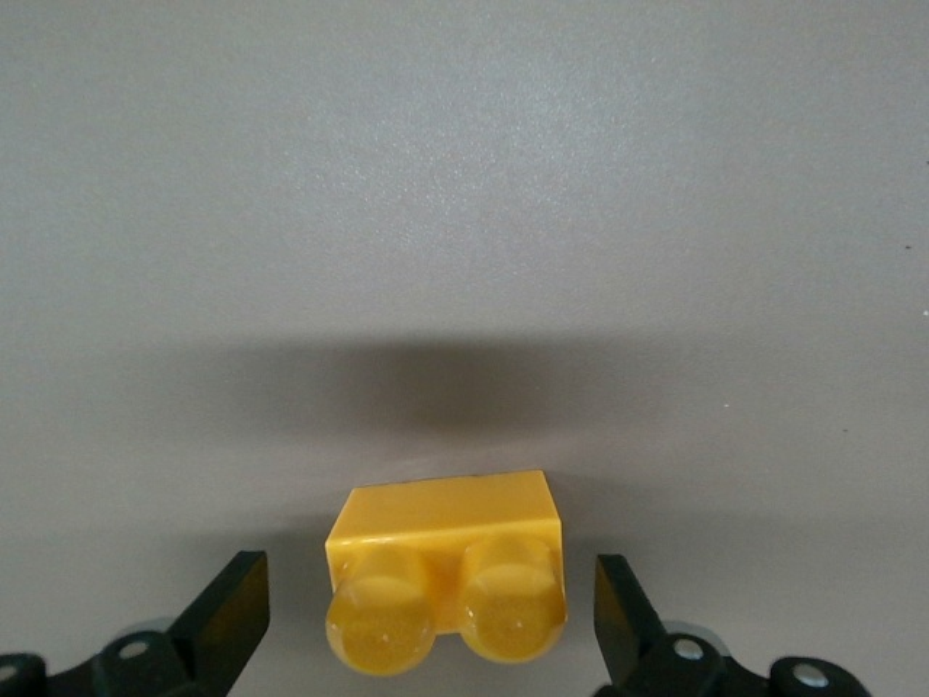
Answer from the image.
What depth would a depth sensor at the camera report for the block at x=443, y=574? In inches, please. Format: JSON
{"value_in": 5.9}
